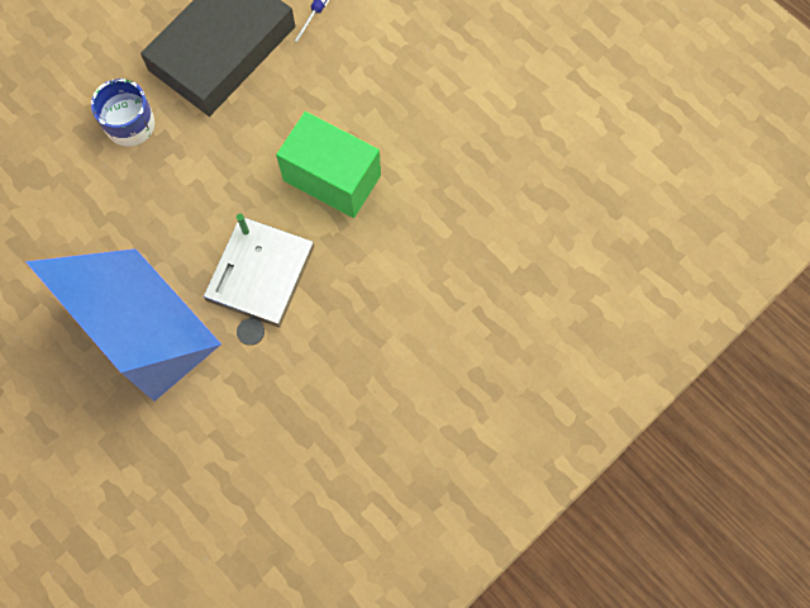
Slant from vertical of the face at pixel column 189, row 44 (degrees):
90 deg
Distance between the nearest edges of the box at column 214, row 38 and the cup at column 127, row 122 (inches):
1 inch
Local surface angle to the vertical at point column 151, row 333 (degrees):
35 deg
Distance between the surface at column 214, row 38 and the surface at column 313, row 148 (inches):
6 inches
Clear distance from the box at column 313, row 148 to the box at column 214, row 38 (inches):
3 inches
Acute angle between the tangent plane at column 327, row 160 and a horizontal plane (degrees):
0 deg
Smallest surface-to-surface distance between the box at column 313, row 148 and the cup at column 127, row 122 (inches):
5 inches
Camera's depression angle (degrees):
73 deg
